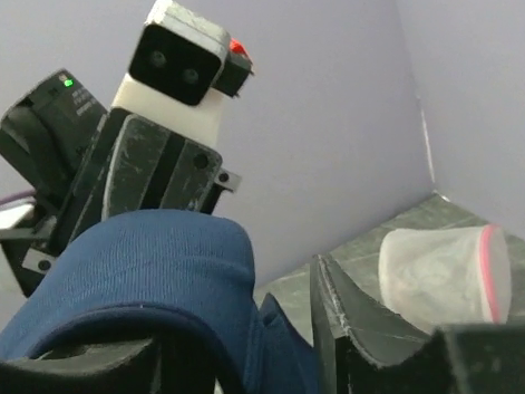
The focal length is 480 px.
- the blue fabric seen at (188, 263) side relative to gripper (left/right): left
